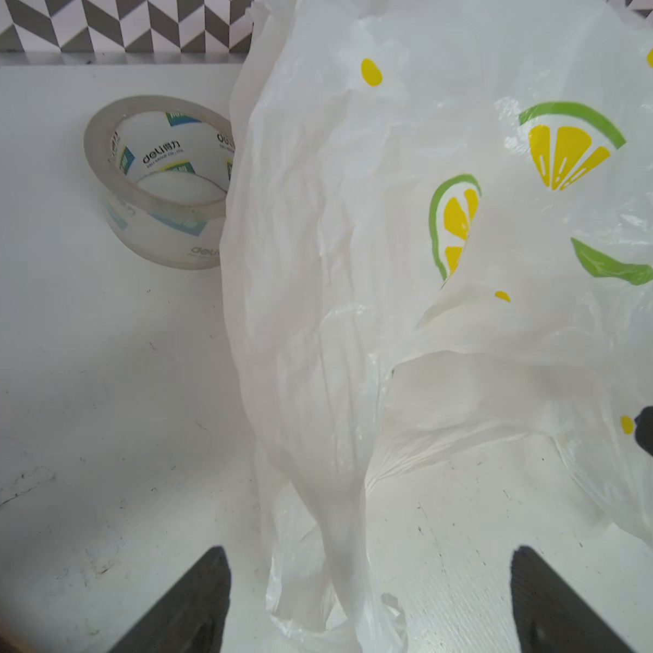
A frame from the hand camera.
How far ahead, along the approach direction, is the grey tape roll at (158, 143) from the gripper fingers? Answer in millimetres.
237

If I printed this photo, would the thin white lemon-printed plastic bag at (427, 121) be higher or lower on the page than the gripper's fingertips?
higher

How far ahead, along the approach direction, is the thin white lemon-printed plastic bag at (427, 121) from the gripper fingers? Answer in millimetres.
128

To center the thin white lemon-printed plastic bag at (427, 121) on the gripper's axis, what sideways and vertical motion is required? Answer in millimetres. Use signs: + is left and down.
-34, -101

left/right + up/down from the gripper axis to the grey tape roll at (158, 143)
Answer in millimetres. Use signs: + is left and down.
139, -96

